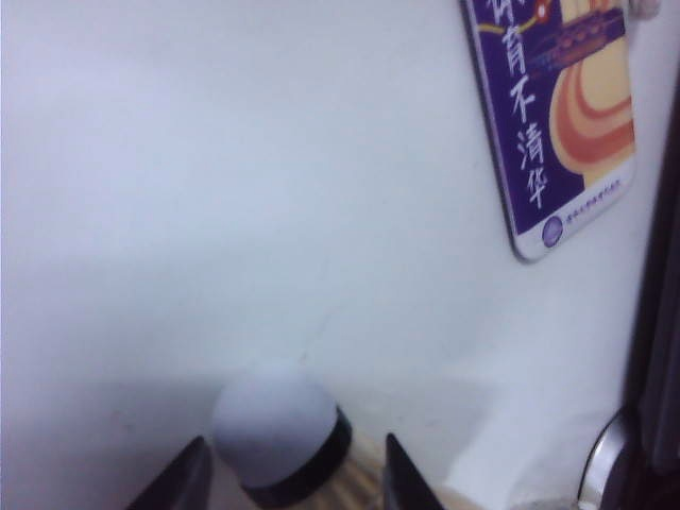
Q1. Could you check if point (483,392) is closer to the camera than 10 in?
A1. Yep

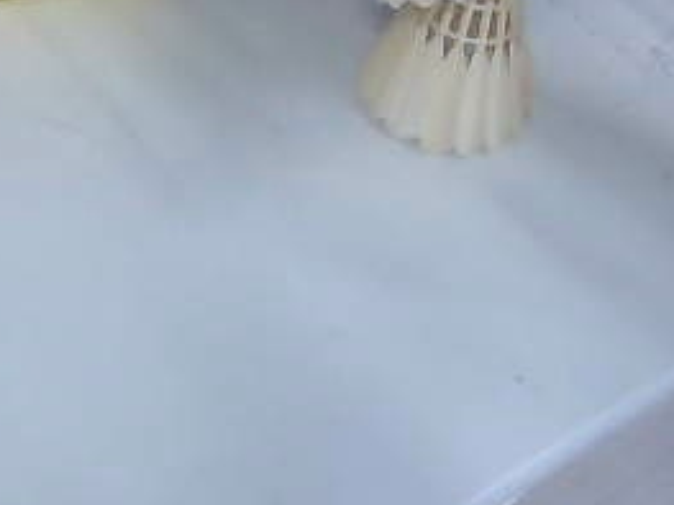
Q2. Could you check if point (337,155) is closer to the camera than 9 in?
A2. Nope

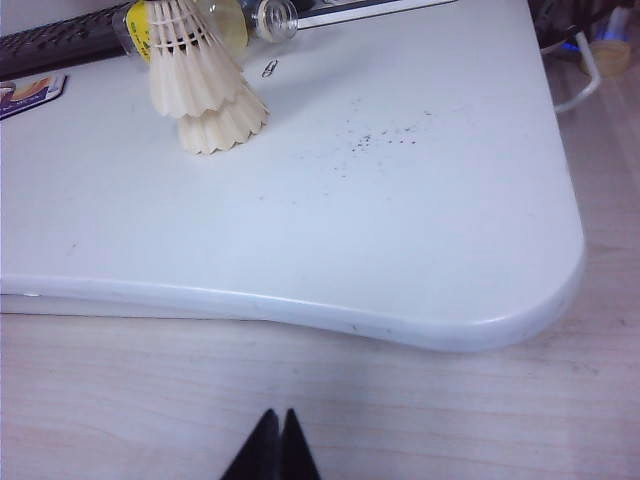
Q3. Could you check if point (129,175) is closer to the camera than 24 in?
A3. Yep

